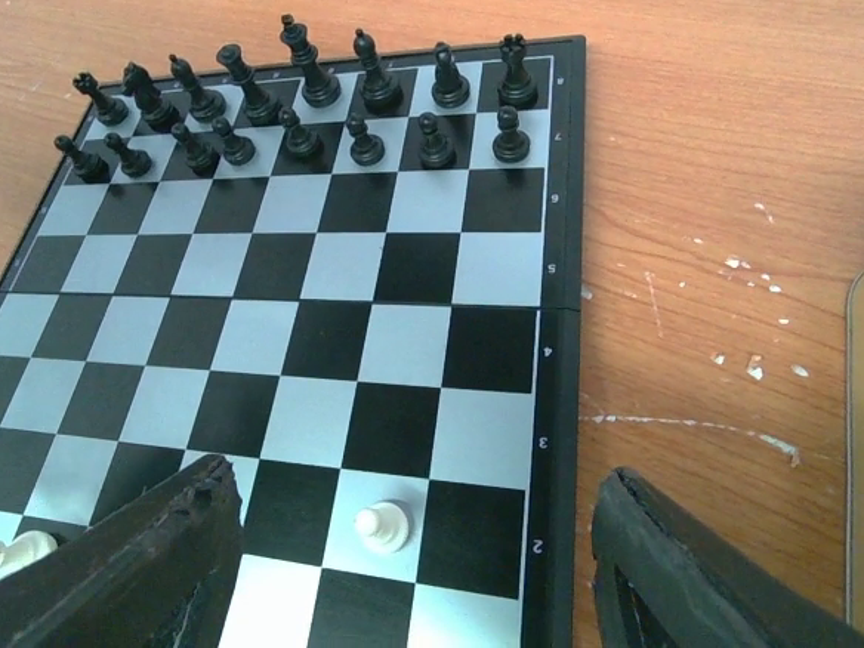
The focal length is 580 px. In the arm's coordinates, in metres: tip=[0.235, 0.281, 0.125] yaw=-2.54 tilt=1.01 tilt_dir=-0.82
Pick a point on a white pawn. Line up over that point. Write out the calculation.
White pawn: at (382, 525)
Spot straight below the gripper: (499, 545)
Gap right in the image ~ -0.035 m
Gap up in the image ~ 0.006 m
Image right, in the arm's axes = (cos(yaw), sin(yaw)) = (cos(-2.54), sin(-2.54)) = (-0.824, -0.566)
Image up, in the arm's axes = (-sin(yaw), cos(yaw)) = (0.566, -0.824)
Move = gap right * image right + gap up * image up = -0.035 * (-0.824, -0.566) + 0.006 * (0.566, -0.824) = (0.032, 0.015) m
Target = tip + move = (0.235, 0.281) + (0.032, 0.015) = (0.267, 0.296) m
Distance to move = sqrt(0.032**2 + 0.015**2) = 0.035 m
Lined up to begin with (within 0.02 m)? 0.035 >= 0.02, so no
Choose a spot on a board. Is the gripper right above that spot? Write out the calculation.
Board: at (341, 326)
Spot straight below the gripper: (499, 545)
Gap right in the image ~ -0.055 m
Gap up in the image ~ 0.080 m
Image right, in the arm's axes = (cos(yaw), sin(yaw)) = (cos(-2.54), sin(-2.54)) = (-0.824, -0.566)
Image up, in the arm's axes = (-sin(yaw), cos(yaw)) = (0.566, -0.824)
Move = gap right * image right + gap up * image up = -0.055 * (-0.824, -0.566) + 0.080 * (0.566, -0.824) = (0.091, -0.035) m
Target = tip + move = (0.235, 0.281) + (0.091, -0.035) = (0.326, 0.246) m
Distance to move = sqrt(0.091**2 + (-0.035)**2) = 0.097 m
Lined up (within 0.02 m)? 0.097 >= 0.02, so no
